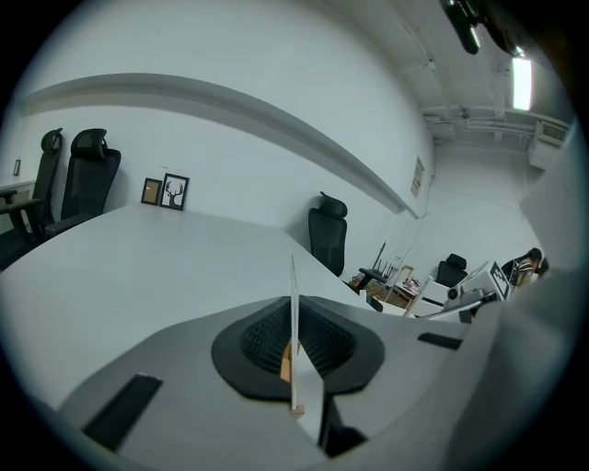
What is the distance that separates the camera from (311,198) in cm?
106.6

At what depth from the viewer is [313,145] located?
92.5 cm

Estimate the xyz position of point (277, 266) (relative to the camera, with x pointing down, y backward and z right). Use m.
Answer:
(0.120, -0.478, -0.055)

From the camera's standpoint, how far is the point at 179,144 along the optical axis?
1.914ft

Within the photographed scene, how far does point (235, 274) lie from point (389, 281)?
2296 millimetres

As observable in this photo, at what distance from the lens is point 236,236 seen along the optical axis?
61.2 cm

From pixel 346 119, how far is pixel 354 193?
66.4 centimetres

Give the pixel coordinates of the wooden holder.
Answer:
(287, 361)

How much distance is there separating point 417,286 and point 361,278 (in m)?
0.763

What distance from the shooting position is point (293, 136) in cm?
84.5

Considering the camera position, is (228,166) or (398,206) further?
(398,206)

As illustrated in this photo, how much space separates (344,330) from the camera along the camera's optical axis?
0.060m

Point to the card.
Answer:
(295, 321)

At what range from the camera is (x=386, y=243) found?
71.66 inches

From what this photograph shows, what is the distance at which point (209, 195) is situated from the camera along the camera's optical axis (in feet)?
2.506

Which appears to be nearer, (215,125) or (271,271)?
(271,271)

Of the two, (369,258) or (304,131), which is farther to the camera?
(369,258)

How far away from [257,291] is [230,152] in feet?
2.653

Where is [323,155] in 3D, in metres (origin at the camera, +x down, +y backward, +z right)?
(-0.604, -0.983, 0.236)
